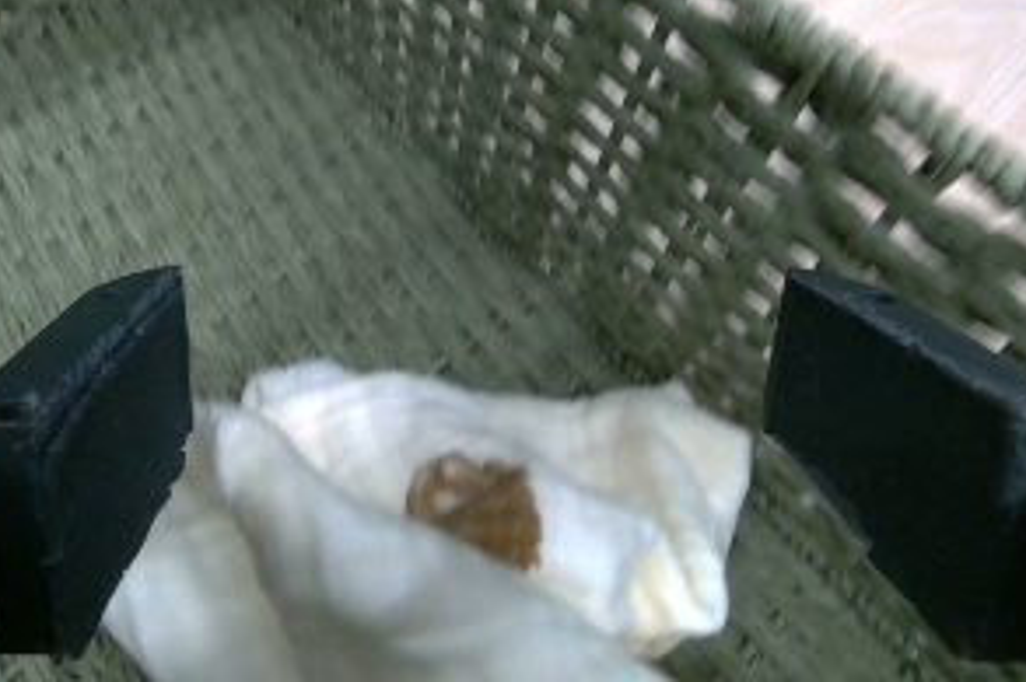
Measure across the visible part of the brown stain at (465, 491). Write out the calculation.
Physical size ~ 2.9 cm
Opposite edges: (420, 469), (540, 527)
Apparent size = sqrt((540 - 420)**2 + (527 - 469)**2) = 133 px
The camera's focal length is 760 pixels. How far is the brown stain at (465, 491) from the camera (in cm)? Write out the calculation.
Depth = focal length * physical size / apparent size = 760 * 2.9 / 133 = 16.6 cm
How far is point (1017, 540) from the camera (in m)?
0.065
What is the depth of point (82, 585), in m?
0.070
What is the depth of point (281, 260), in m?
0.230
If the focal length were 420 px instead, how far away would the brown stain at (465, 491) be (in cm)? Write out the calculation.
Depth = focal length * physical size / apparent size = 420 * 2.9 / 133 = 9.2 cm
